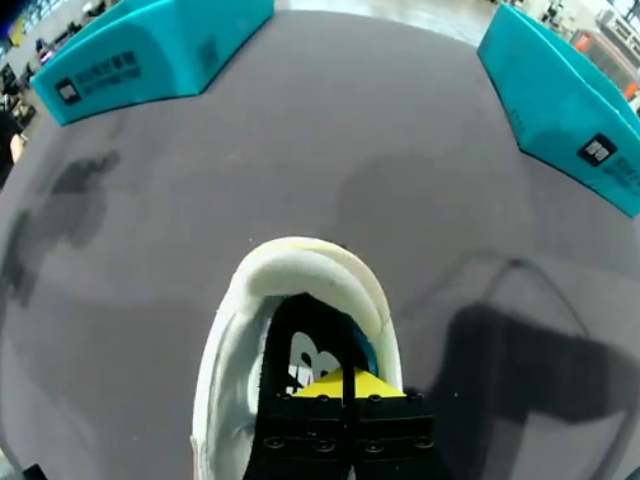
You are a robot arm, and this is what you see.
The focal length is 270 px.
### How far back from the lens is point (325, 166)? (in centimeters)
23.1 cm

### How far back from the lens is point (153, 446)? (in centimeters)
13.5 cm

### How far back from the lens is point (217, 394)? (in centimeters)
8.9 cm

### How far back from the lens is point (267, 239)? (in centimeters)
20.4 cm

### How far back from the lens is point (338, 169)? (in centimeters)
23.0 cm

